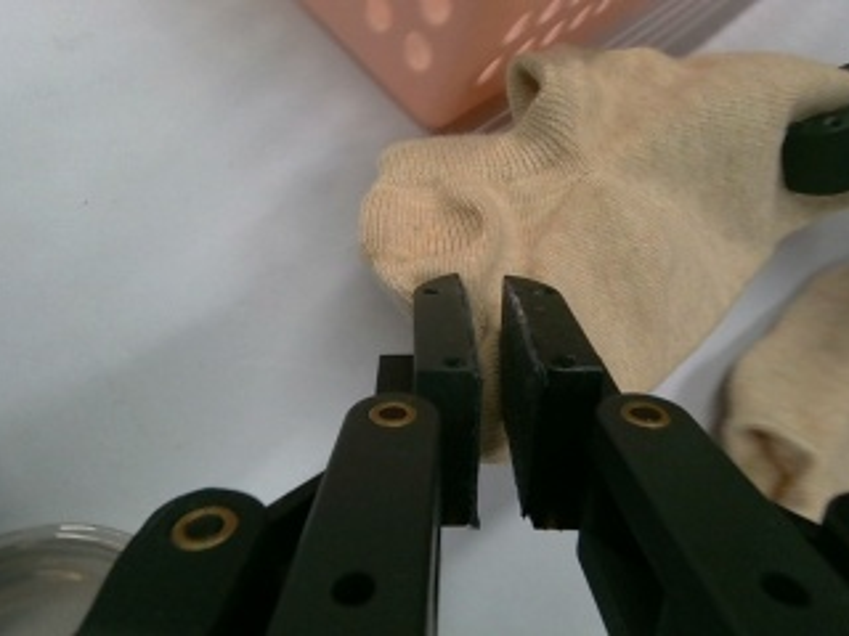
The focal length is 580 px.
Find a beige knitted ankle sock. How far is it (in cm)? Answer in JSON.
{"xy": [622, 202], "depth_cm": 11.8}
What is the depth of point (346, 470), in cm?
6.3
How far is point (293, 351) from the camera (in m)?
0.13
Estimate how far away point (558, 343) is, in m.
0.08
